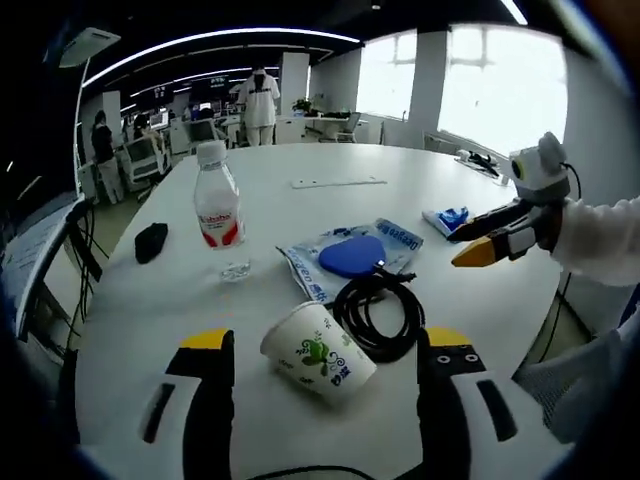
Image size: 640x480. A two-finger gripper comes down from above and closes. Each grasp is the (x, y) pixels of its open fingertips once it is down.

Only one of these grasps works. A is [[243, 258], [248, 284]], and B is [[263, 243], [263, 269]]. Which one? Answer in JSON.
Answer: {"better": "A", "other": "misses"}

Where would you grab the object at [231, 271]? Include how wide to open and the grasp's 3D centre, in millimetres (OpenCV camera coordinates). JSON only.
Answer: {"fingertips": [[228, 264], [250, 274]], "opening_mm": 41, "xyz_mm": [-121, 44, 274]}

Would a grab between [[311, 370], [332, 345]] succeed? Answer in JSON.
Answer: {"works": false, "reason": "too_narrow"}

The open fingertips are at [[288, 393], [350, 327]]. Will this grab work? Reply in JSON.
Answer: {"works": true}

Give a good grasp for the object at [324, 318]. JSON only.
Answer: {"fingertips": [[289, 393], [349, 324]]}

